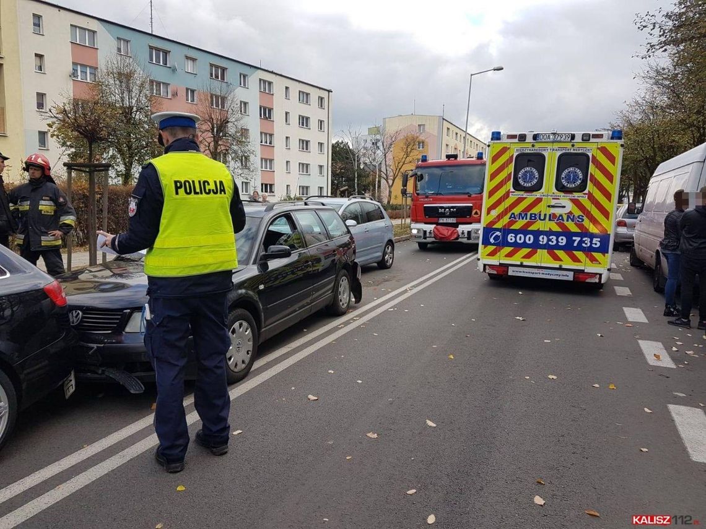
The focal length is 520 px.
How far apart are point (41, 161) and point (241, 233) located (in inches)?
99.3

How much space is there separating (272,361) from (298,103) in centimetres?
4498

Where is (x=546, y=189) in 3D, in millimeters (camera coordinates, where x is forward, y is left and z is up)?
(9297, -3444, 1334)

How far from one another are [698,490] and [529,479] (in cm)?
97

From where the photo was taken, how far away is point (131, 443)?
3555 millimetres

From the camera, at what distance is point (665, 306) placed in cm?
799

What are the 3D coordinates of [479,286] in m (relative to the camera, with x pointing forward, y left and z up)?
(10.09, -2.45, -0.42)

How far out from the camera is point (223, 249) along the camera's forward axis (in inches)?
130

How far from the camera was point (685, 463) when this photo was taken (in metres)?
3.41

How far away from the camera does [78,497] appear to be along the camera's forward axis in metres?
2.92

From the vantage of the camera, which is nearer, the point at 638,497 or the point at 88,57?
the point at 638,497

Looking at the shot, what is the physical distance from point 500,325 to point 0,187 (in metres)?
6.26

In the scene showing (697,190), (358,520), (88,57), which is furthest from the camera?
(88,57)

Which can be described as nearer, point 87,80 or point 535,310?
point 535,310

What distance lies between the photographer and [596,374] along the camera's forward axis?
5.09 metres

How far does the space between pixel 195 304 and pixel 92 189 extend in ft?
18.2

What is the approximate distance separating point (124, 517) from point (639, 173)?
1785 inches

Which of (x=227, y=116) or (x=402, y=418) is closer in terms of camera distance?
(x=402, y=418)

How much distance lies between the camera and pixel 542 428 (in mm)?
3879

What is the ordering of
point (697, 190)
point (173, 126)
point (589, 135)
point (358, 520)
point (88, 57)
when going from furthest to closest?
point (88, 57) > point (589, 135) > point (697, 190) > point (173, 126) > point (358, 520)

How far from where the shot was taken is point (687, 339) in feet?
21.2

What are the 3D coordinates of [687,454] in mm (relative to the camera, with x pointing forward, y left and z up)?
(3525, -2255, -1283)

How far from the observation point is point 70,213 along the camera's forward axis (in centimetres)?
620
